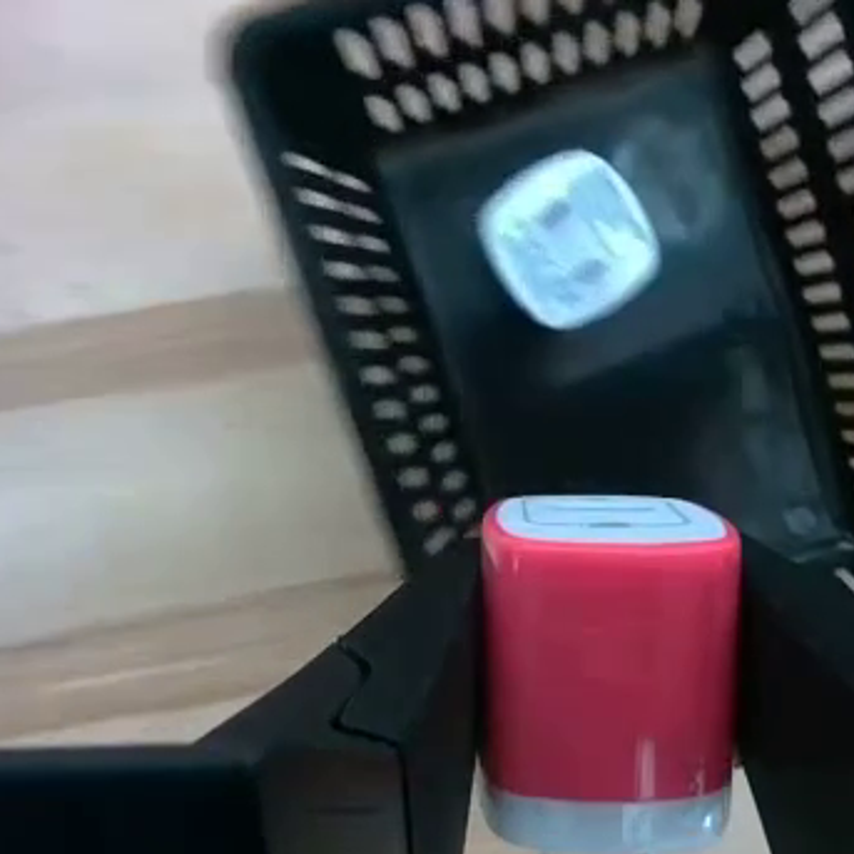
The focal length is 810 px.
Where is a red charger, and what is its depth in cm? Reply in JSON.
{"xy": [606, 668], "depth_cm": 8.5}
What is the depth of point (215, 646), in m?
0.204
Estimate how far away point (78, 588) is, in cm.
20.1
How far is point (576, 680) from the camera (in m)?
0.085
